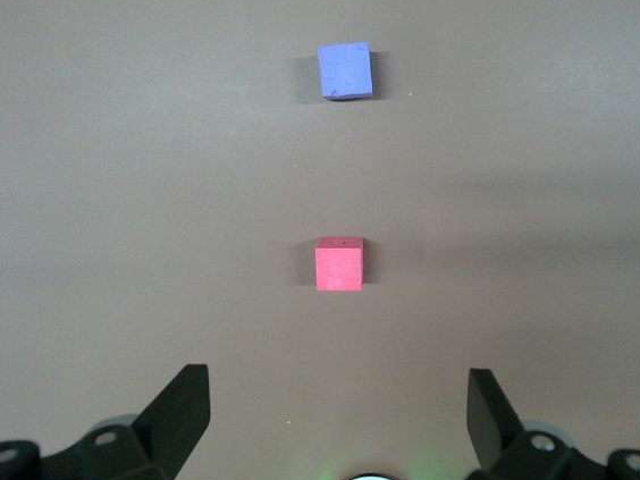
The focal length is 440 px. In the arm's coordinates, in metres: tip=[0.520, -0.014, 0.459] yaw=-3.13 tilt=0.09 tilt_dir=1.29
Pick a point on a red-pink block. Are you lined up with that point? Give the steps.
Red-pink block: pixel (340, 263)
Where the gripper would land: (367, 215)
Gap right in the picture ≈ -0.035 m
Gap up in the picture ≈ -0.055 m
Picture right, in the arm's axes = (cos(yaw), sin(yaw)) = (cos(-3.13), sin(-3.13)) = (-1.000, -0.012)
Picture up, in the arm's axes = (-sin(yaw), cos(yaw)) = (0.012, -1.000)
Move = gap right × picture right + gap up × picture up = -0.035 × (-1.000, -0.012) + (-0.055) × (0.012, -1.000) = (0.034, 0.055) m
Goal = tip + move = (0.520, -0.014) + (0.034, 0.055) = (0.554, 0.041) m
Distance to move = √(0.034² + 0.055²) = 0.065 m
Lined up (within 0.02 m)? 0.065 ≥ 0.02, so no
